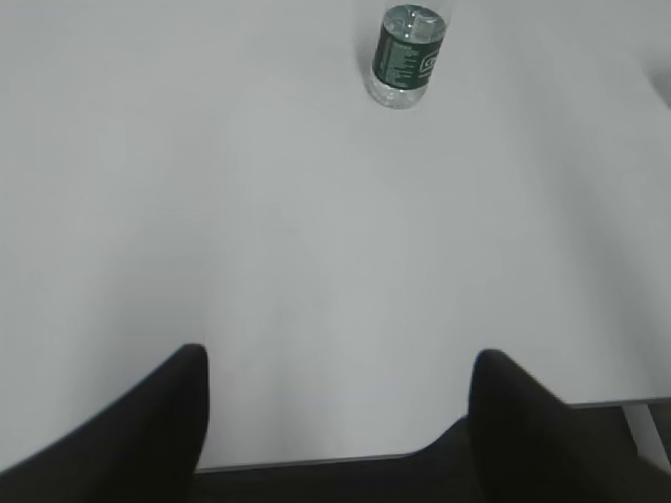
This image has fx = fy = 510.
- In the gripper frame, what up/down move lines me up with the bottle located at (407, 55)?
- It's 0.056m up in the gripper's frame.
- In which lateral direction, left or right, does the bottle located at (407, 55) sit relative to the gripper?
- For the bottle located at (407, 55), it's right.
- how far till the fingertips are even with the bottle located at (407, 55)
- About 0.388m.
